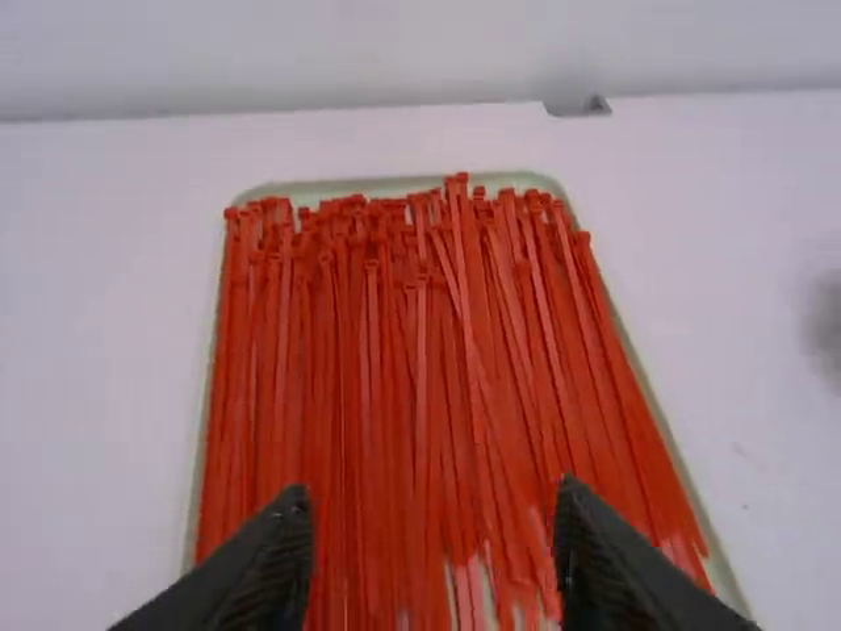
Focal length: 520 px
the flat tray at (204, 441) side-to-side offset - 125 mm left
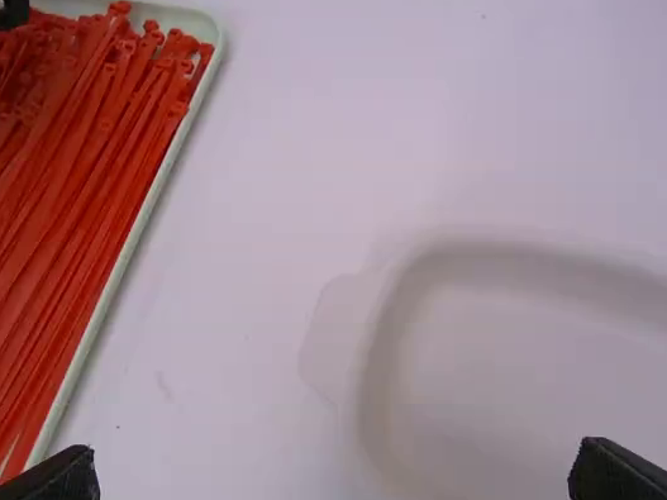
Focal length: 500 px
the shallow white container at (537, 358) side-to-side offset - 104 mm right
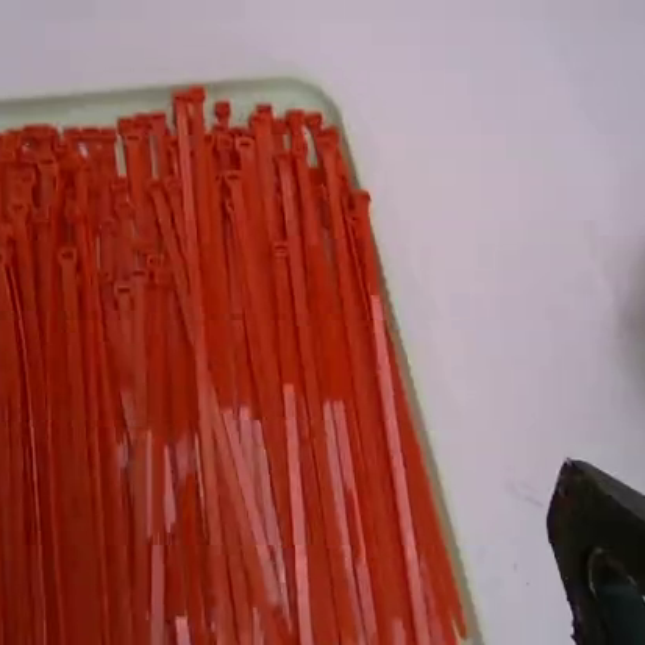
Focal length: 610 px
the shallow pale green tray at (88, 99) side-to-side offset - 95 mm left
